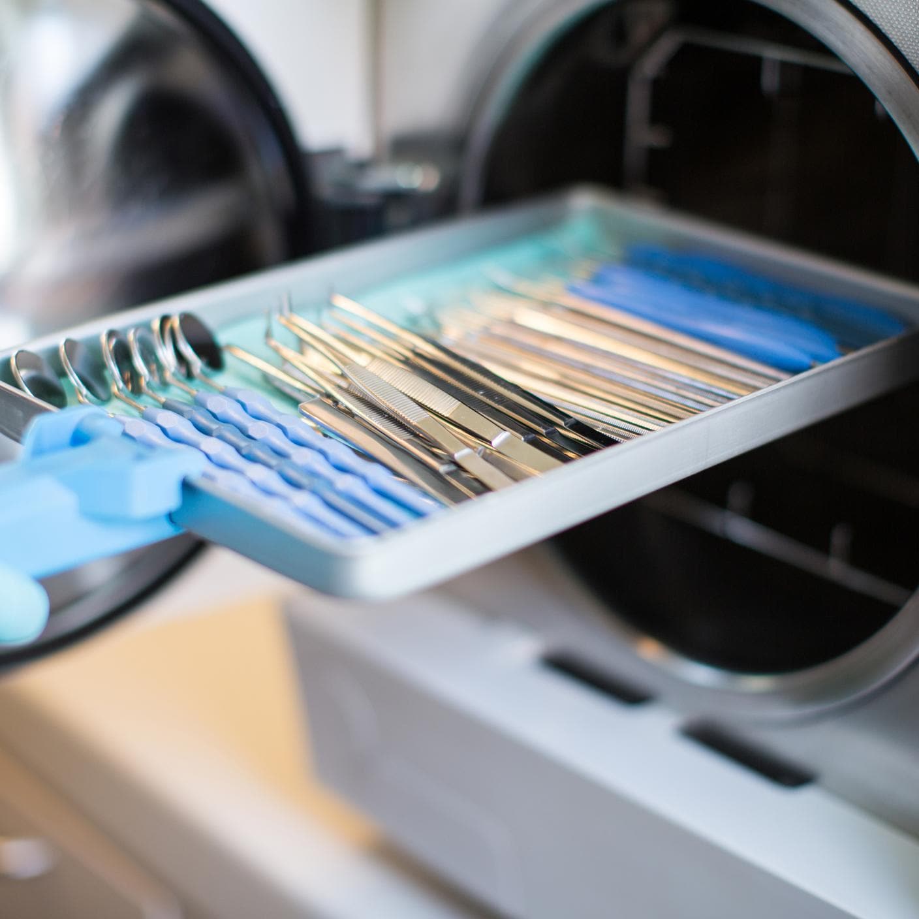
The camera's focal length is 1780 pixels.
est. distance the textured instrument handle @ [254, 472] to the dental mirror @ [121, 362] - 12.4 cm
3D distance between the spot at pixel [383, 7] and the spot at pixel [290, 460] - 31.5 cm
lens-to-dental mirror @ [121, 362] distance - 72.1 cm
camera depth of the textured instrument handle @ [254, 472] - 62.6 cm
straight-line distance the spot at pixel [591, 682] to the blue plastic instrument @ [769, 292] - 21.4 cm
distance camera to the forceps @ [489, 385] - 70.0 cm
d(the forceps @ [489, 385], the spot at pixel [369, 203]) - 20.9 cm
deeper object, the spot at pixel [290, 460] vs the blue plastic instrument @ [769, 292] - The blue plastic instrument @ [769, 292]
